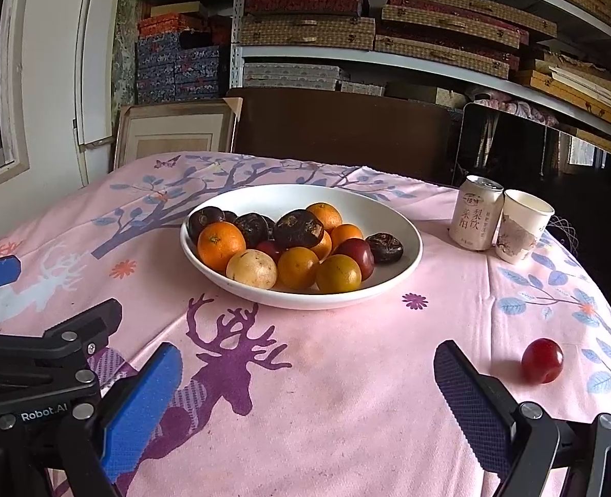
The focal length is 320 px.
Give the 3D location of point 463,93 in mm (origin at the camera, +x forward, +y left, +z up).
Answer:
(1091, -659, 654)

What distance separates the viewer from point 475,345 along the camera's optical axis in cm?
23.5

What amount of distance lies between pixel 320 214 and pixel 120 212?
0.985 feet

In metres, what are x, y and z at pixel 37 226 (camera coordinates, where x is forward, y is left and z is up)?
(0.339, 0.392, 0.034)

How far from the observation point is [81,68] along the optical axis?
0.974 m

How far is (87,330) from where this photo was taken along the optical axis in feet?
0.358

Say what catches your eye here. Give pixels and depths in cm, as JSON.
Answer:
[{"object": "drink can", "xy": [477, 213], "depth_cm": 35.7}, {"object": "paper cup", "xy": [520, 227], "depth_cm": 32.5}, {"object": "white bowl", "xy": [400, 224], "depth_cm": 36.6}]

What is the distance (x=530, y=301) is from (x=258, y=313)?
0.944 ft

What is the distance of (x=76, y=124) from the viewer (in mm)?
1071

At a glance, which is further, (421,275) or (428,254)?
(428,254)

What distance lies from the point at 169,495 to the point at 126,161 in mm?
1516

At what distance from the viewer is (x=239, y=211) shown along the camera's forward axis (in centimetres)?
39.8

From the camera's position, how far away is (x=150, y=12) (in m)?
1.139

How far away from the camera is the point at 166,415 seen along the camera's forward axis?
6.67 inches

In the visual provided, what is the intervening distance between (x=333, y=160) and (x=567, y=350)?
3.520 ft

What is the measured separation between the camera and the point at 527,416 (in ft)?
0.200

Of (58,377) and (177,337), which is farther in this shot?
(177,337)
